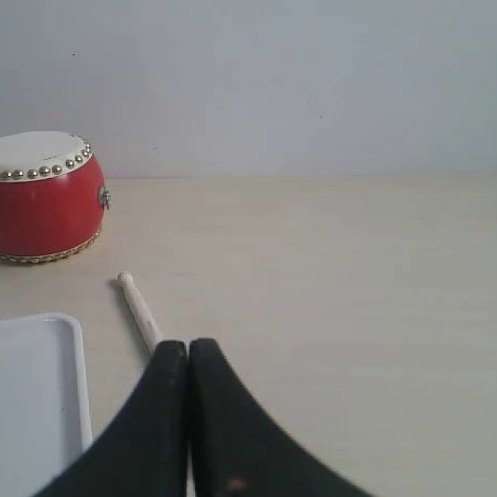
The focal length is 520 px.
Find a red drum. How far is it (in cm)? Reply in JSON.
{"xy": [38, 196], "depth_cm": 49.7}
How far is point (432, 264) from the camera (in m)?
0.506
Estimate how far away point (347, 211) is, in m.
0.610
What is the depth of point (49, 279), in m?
0.514
